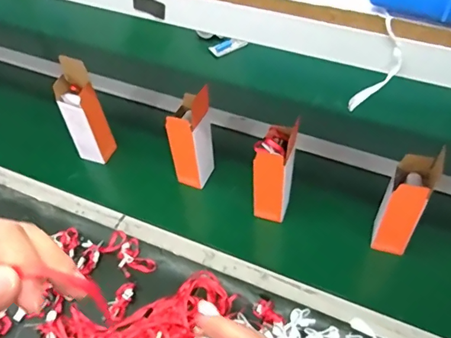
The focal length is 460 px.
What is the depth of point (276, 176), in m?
0.815
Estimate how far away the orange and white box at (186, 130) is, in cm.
90.7
